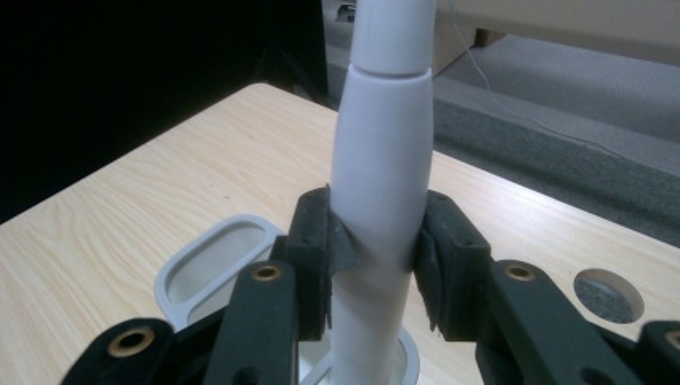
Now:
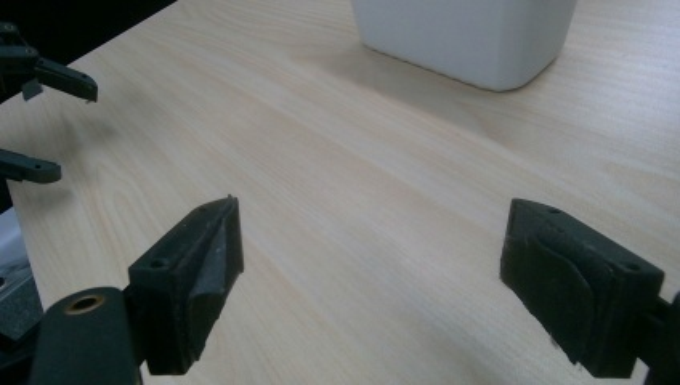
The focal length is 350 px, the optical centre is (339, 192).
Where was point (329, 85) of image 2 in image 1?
out of view
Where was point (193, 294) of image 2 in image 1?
on the gripper
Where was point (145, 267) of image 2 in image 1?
on the gripper
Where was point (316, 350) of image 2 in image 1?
out of view
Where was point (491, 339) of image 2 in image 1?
out of view
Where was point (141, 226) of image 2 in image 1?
out of view
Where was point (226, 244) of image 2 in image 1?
on the gripper
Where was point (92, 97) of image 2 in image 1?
out of view
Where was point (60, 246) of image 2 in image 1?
out of view
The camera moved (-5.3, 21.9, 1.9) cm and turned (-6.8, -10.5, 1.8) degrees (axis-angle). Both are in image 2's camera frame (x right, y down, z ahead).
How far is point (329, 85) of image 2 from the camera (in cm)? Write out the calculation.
In image 1: out of view, so can't triangulate
Depth by eye ≈ 26.5 cm
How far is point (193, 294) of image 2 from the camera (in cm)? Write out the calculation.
In image 1: it moves with the camera, so can't triangulate
Depth by eye ≈ 7.0 cm
